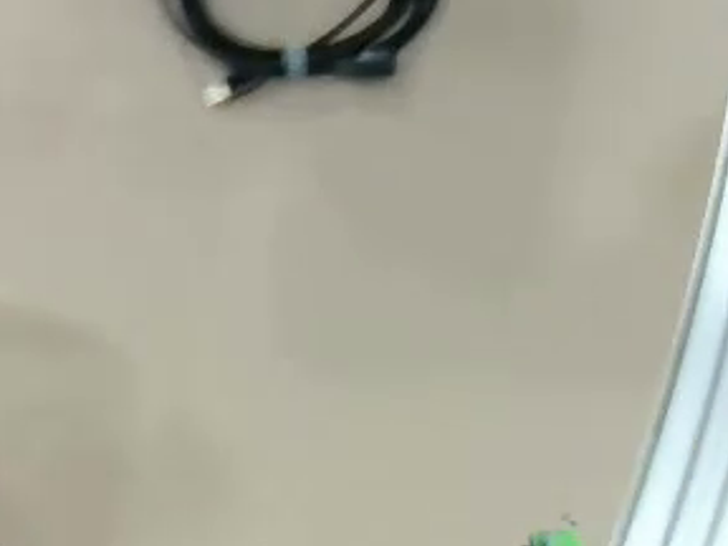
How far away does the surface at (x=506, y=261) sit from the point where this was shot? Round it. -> 47cm
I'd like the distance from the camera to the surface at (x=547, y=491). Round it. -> 44cm
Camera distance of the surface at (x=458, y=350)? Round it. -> 46cm
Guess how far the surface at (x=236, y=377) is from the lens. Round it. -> 45cm
